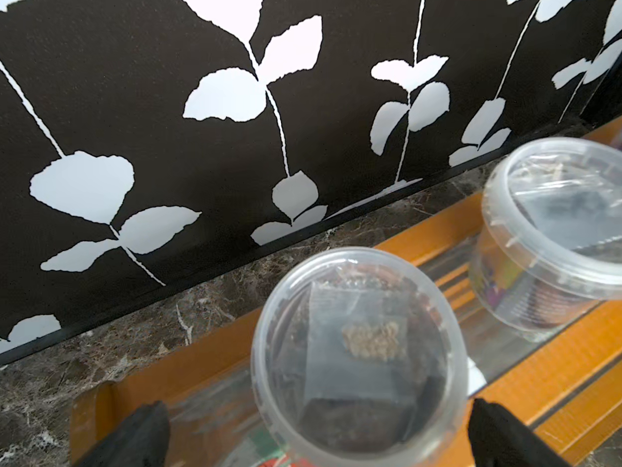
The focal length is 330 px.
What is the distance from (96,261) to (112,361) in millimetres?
132

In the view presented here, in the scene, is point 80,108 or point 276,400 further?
point 80,108

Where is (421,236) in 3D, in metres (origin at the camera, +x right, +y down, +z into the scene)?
(0.067, 0.002, 0.199)

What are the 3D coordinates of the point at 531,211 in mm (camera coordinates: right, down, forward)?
(88, -8, 132)

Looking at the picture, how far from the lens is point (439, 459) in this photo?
0.456ft

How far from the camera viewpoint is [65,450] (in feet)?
1.37

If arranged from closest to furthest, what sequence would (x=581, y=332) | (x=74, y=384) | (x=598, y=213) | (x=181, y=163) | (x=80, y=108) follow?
(x=598, y=213)
(x=581, y=332)
(x=80, y=108)
(x=181, y=163)
(x=74, y=384)

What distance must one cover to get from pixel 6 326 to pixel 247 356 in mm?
493

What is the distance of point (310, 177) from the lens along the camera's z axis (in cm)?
51.1

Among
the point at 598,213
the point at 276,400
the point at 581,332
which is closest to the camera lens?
the point at 276,400

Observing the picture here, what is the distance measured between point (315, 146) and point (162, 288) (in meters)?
0.32

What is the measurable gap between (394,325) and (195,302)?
1.490 feet

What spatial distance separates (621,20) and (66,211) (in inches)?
34.18

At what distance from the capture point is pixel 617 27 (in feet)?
1.80

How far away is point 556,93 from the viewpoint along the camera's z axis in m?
0.61

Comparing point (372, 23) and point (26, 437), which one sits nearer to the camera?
point (372, 23)

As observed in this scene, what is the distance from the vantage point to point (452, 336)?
0.11 m

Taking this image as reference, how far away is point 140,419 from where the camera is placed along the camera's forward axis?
0.286 feet

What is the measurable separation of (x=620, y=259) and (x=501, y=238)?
0.124ft

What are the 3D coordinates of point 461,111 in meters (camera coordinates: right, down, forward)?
(0.247, -0.188, 0.541)

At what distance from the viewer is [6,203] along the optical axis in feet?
1.15

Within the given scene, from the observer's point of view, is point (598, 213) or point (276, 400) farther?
point (598, 213)

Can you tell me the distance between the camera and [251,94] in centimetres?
37.4
